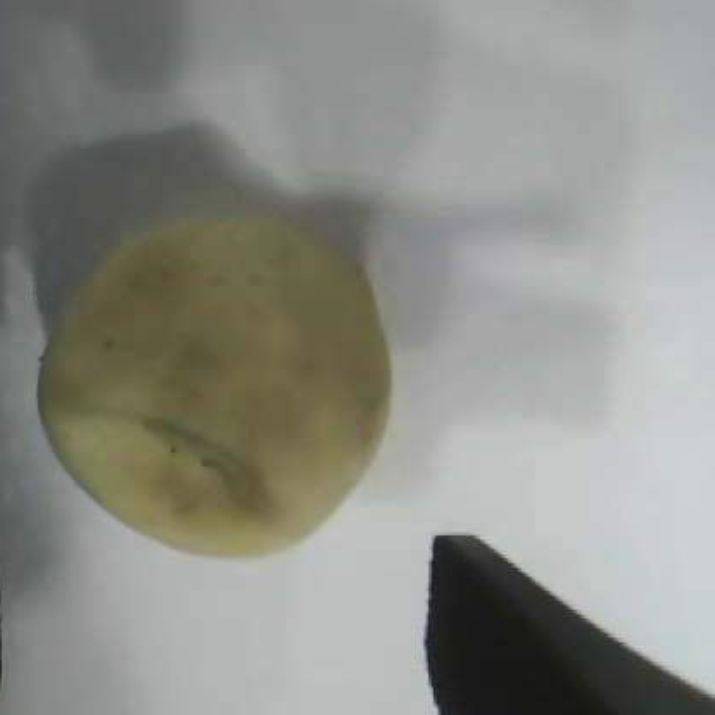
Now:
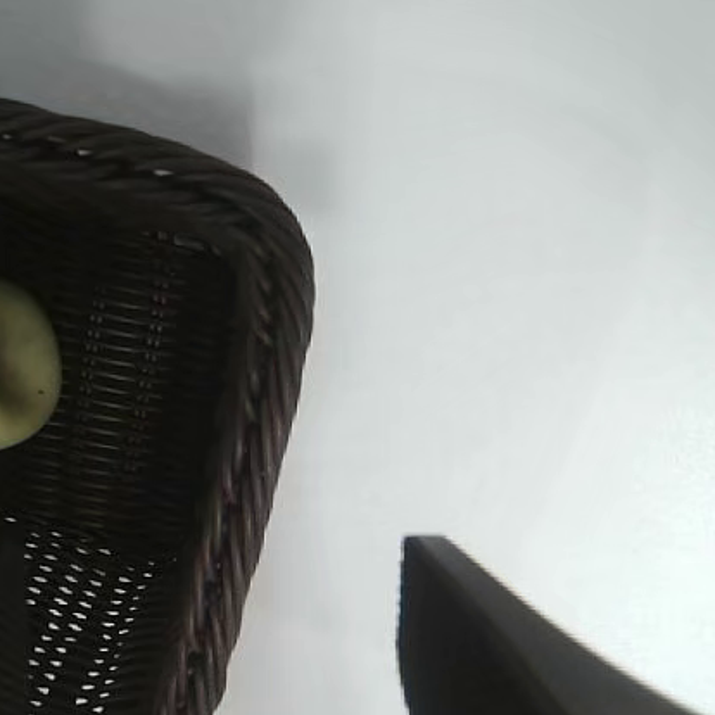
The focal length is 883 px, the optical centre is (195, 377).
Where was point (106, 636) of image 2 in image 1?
out of view
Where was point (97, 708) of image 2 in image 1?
out of view
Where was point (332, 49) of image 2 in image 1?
out of view
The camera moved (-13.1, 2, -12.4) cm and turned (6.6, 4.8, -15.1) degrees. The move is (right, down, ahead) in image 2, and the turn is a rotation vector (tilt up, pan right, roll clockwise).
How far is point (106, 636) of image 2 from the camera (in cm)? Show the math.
Match in image 1: out of view, so can't triangulate
Estimated depth ≈ 30.7 cm
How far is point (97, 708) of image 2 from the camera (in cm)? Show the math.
Match in image 1: out of view, so can't triangulate
Estimated depth ≈ 27.4 cm
